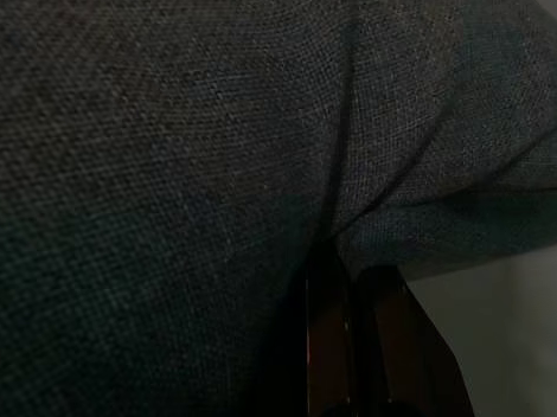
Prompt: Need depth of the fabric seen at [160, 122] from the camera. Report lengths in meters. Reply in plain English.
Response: In this image, the depth of the fabric seen at [160, 122] is roughly 0.060 meters.

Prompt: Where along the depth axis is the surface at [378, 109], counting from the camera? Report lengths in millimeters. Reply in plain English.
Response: The distance from the camera to the surface at [378, 109] is 83 millimeters.

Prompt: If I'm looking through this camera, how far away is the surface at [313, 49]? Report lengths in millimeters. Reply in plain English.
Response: The camera sees the surface at [313, 49] at a depth of 73 millimeters.

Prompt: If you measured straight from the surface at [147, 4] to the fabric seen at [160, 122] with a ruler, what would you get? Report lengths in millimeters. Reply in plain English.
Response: The estimated distance from the fabric seen at [160, 122] to the surface at [147, 4] is 17 millimeters.

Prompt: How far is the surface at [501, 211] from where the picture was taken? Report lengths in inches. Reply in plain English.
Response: From the lens, the surface at [501, 211] is about 4.2 inches away.

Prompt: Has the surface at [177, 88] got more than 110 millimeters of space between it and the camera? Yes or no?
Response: no

